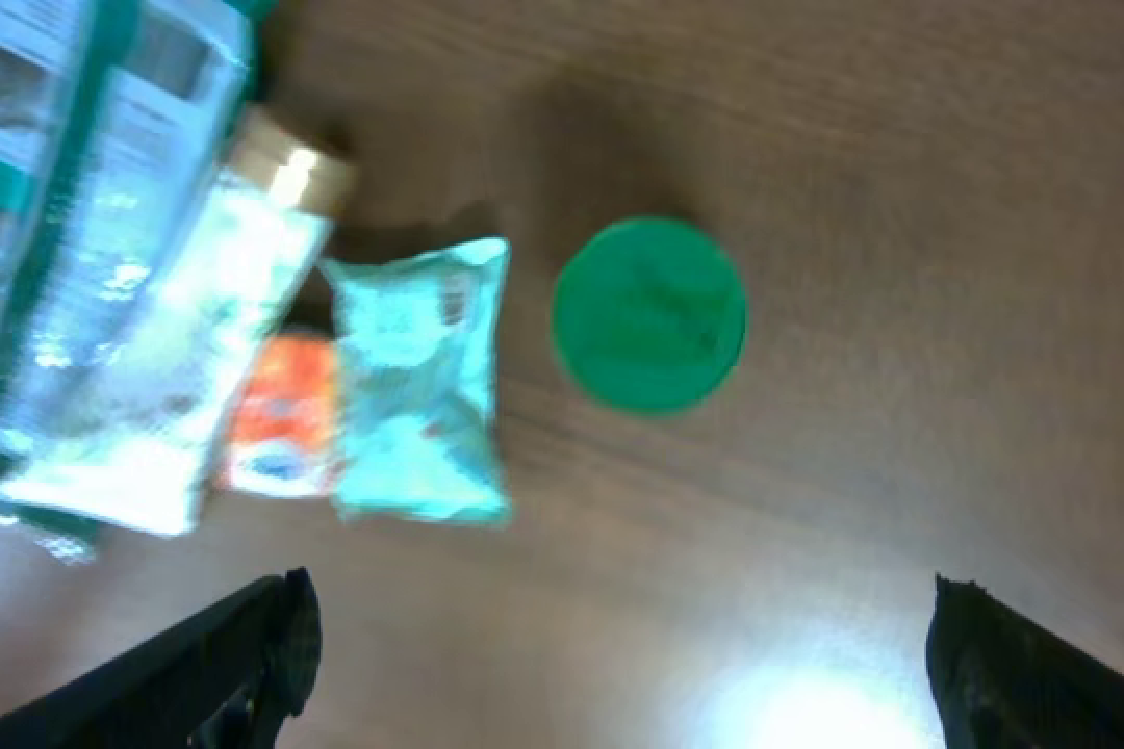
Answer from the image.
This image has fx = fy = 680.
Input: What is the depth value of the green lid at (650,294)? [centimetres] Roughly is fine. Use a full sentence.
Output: In this image, the depth of the green lid at (650,294) is roughly 22 centimetres.
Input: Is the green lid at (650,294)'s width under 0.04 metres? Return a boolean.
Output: False
